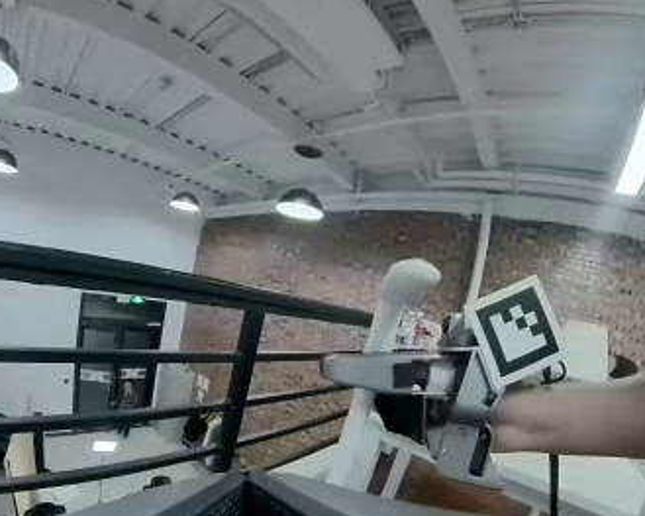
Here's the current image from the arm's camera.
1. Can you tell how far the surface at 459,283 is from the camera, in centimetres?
353
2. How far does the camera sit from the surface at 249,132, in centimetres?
398
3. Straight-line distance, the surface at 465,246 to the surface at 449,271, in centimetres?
35
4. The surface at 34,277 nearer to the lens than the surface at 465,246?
Yes
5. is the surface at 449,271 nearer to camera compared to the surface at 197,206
Yes
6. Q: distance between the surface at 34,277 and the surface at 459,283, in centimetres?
380
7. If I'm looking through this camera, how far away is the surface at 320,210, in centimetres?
334
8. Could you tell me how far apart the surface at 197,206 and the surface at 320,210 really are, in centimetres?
267
